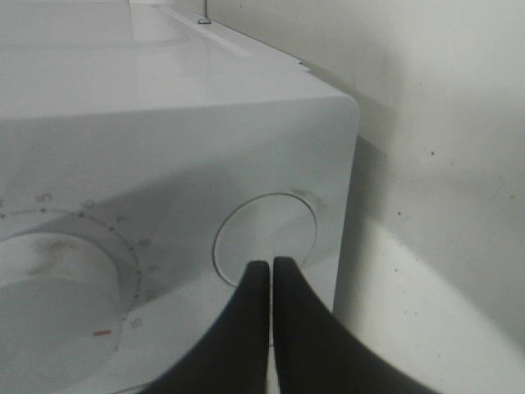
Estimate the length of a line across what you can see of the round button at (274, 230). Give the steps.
Actual span: about 3.3 cm
Edge pixels: (214, 252), (314, 217)
Span in pixels = sqrt((314 - 214)^2 + (252 - 217)^2) = 106 px
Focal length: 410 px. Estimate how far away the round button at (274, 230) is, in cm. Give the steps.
Distance = focal length * actual span / span in pixels = 410 * 3.3 / 106 = 12.8 cm
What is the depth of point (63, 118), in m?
0.091
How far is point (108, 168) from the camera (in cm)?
9.9
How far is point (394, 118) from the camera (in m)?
0.136
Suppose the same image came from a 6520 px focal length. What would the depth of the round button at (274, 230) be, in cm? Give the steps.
Distance = focal length * actual span / span in pixels = 6520 * 3.3 / 106 = 203.0 cm
